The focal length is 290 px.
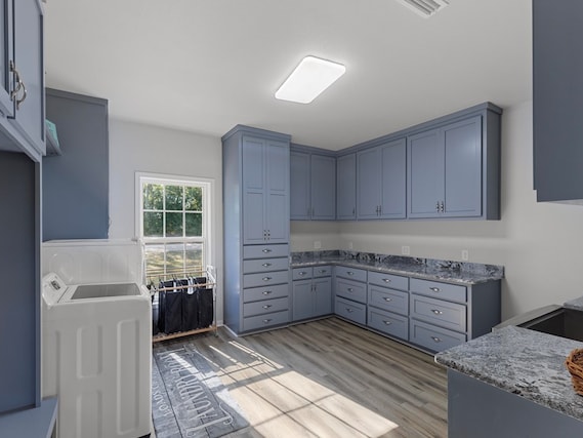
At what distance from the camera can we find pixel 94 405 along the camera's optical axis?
5.62ft

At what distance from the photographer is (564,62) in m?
0.72

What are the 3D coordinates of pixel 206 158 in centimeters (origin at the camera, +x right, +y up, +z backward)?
(-111, 79, -388)

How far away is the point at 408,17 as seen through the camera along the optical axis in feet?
5.28

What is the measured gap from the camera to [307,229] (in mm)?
4606

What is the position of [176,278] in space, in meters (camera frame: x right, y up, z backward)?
(-1.42, -0.74, -3.69)

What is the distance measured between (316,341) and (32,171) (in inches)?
119

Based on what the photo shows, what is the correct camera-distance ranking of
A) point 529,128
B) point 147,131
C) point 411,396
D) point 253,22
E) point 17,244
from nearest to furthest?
point 17,244 → point 253,22 → point 411,396 → point 529,128 → point 147,131

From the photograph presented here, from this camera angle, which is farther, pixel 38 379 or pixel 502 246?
pixel 502 246

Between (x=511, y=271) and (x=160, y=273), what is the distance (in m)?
3.89

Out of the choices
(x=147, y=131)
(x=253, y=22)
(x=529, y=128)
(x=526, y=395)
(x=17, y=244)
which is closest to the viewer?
(x=526, y=395)

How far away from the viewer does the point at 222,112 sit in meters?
3.08

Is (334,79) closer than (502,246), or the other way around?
(334,79)

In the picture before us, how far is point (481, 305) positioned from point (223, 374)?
2497 millimetres

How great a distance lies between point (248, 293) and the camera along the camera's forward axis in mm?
3595

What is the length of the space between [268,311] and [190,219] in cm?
157

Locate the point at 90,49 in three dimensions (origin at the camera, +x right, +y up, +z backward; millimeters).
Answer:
(-1334, 1126, -1995)

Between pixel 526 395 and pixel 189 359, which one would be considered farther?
pixel 189 359

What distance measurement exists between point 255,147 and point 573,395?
342cm

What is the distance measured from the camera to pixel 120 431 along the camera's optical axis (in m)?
1.79

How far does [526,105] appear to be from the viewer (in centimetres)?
268

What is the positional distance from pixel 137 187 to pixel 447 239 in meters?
3.66

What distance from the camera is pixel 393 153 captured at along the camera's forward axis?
369cm
